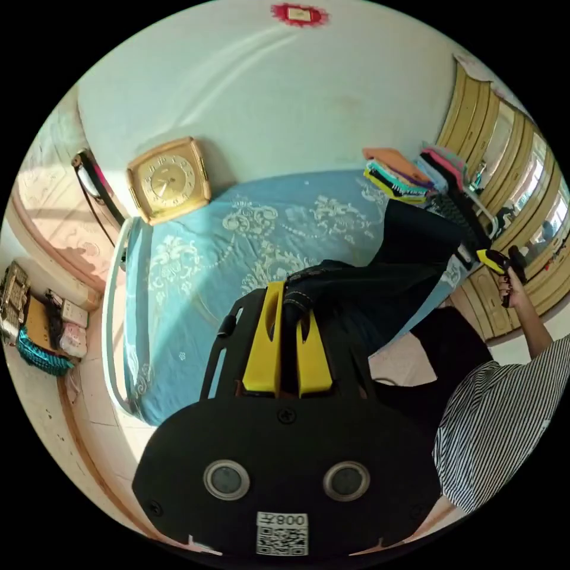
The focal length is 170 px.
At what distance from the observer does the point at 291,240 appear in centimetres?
69.6

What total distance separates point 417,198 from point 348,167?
57.6 cm

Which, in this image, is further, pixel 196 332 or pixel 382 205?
pixel 382 205

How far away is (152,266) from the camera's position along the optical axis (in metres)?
0.616

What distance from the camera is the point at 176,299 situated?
1.817ft

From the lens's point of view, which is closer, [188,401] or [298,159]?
[188,401]

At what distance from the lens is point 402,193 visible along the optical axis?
2.760ft

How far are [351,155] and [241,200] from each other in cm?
90.8

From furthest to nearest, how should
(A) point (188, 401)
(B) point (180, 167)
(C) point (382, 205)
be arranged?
(C) point (382, 205)
(B) point (180, 167)
(A) point (188, 401)

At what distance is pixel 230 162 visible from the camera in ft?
2.504

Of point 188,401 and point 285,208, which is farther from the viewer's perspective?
point 285,208

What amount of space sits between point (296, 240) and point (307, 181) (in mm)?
522

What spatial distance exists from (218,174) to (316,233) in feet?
2.243

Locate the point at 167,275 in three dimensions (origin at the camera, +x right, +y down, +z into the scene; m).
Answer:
(-0.501, -0.062, 0.599)

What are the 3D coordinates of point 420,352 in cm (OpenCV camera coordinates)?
(110.3, 51.8, 105.4)

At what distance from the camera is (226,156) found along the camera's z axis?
2.359ft

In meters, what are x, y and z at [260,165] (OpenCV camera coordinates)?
(-0.160, -0.758, 0.848)

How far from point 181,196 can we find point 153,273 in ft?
1.462

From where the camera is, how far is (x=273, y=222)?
29.12 inches

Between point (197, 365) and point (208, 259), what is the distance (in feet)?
1.348

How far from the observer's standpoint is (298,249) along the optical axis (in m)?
0.676

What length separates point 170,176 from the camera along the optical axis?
0.617 m

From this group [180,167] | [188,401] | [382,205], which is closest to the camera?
[188,401]
